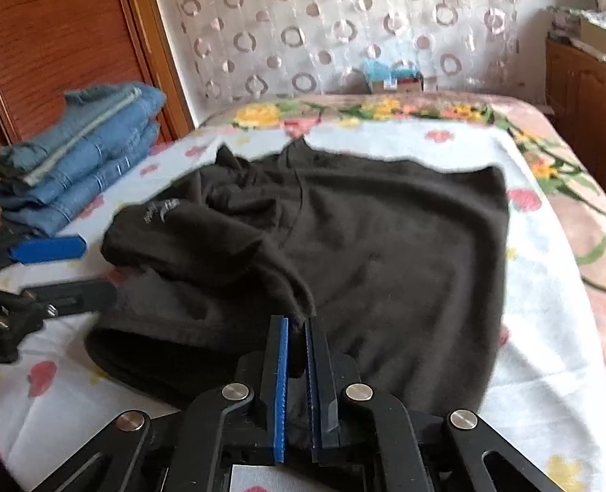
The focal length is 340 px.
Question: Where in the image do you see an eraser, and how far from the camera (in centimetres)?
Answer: Can't see any eraser

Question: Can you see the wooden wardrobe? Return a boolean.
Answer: True

